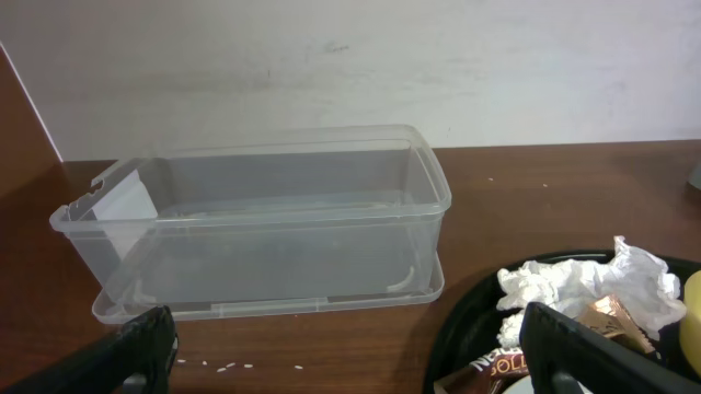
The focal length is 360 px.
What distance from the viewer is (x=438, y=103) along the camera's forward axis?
584mm

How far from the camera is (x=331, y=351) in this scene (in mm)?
282

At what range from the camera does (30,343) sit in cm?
30.1

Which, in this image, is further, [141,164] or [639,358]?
[141,164]

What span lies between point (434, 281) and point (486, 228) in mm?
122

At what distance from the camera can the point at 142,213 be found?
0.384 meters

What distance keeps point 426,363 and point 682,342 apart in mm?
178

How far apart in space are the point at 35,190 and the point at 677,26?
1000mm

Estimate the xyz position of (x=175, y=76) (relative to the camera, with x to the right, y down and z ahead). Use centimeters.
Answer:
(-28.1, -19.6, 56.6)

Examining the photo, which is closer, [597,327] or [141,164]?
[597,327]

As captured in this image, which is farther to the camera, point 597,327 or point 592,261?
point 592,261

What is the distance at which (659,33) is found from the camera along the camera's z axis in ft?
1.721

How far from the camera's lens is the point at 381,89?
1.882 feet

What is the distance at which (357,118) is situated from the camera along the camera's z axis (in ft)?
1.966

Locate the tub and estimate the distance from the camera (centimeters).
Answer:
(264, 229), 27.0 centimeters

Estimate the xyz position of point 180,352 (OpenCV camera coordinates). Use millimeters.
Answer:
(-138, 125, 285)

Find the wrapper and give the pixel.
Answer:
(596, 322)

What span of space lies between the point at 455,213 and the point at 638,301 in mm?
204

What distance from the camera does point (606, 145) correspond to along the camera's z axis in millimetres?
606
